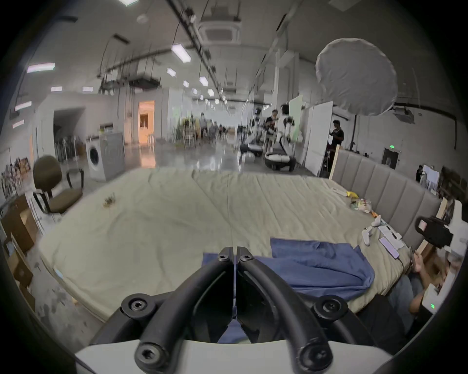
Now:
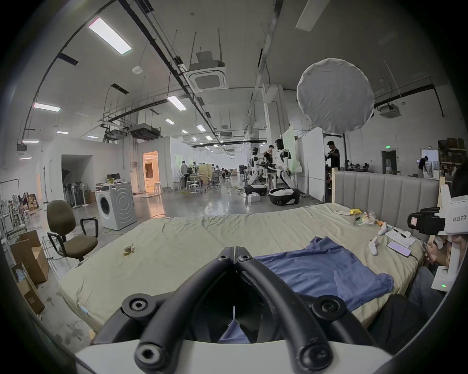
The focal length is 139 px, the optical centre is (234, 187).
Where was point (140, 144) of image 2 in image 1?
[137, 94]
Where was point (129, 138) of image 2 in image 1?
[125, 88]
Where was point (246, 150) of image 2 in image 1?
[248, 110]
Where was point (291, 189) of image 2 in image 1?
[288, 156]
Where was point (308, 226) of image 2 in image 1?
[304, 196]
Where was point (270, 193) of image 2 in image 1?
[266, 156]
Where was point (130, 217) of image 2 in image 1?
[119, 167]
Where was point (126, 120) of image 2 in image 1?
[124, 70]
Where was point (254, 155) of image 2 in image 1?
[256, 115]
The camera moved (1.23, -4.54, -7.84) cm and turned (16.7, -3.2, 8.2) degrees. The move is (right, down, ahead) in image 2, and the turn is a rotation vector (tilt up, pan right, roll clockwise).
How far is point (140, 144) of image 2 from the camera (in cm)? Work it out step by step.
Same point in image 1: (137, 94)
Lens distortion: too large to triangulate
Depth: about 650.2 cm
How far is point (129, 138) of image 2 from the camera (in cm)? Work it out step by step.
Same point in image 1: (125, 88)
Lens distortion: too large to triangulate
Depth: about 573.2 cm
